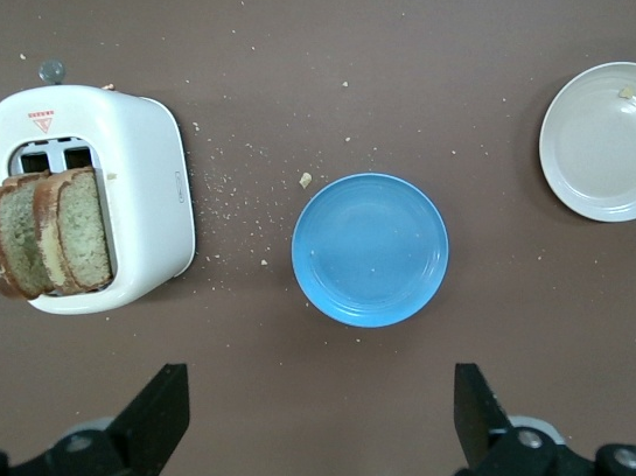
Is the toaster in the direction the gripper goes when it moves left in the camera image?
yes
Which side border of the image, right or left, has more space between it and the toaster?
right
